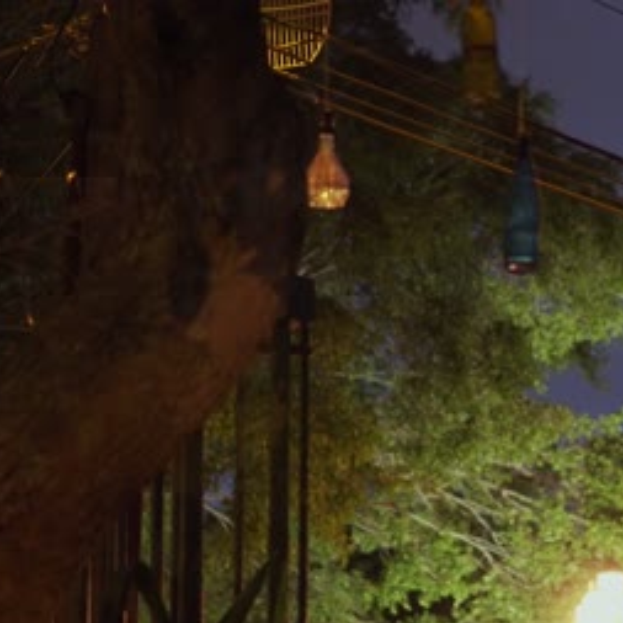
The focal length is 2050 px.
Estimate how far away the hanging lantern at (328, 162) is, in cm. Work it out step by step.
Edges: (328, 111), (328, 211)
Actual size ≈ 37.6 cm
Size in pixels = 211 − 111 = 100 px
Distance = focal length × actual size ÷ size in pixels = 2050 × 37.6 ÷ 100 = 770.8 cm
